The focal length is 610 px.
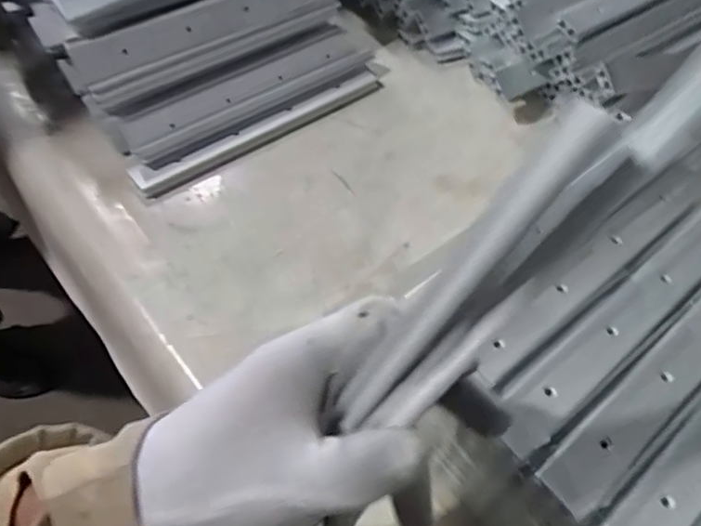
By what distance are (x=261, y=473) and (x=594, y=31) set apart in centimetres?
50.5

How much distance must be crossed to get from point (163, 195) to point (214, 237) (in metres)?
0.066

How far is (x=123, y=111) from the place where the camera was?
0.517m

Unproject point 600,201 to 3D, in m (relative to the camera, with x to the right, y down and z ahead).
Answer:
(0.084, -0.021, 0.201)

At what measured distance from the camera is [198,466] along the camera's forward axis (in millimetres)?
214

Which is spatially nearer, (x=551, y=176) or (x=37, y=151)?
(x=551, y=176)

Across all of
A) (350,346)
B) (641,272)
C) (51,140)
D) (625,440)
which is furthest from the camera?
(51,140)

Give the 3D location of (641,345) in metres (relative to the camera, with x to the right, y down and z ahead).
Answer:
(0.171, 0.048, 0.349)

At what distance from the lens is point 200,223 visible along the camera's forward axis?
50.6cm

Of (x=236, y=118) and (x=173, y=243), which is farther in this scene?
(x=236, y=118)

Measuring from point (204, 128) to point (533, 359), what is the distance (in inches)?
13.81

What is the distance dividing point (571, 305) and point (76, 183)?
391mm

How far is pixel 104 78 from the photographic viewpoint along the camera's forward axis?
501 millimetres

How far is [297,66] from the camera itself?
23.42 inches

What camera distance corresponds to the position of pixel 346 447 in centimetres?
21.2

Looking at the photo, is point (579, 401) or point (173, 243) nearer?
point (579, 401)

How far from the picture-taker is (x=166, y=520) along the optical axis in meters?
0.215

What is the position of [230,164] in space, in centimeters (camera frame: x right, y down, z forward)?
(-10.4, -8.5, 53.8)

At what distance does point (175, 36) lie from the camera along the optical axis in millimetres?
510

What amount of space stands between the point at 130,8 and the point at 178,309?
0.235 metres

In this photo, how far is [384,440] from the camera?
21.5 centimetres

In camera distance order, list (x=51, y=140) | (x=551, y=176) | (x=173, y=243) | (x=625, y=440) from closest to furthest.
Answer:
1. (x=551, y=176)
2. (x=625, y=440)
3. (x=173, y=243)
4. (x=51, y=140)

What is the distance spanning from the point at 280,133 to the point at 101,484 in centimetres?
39.3
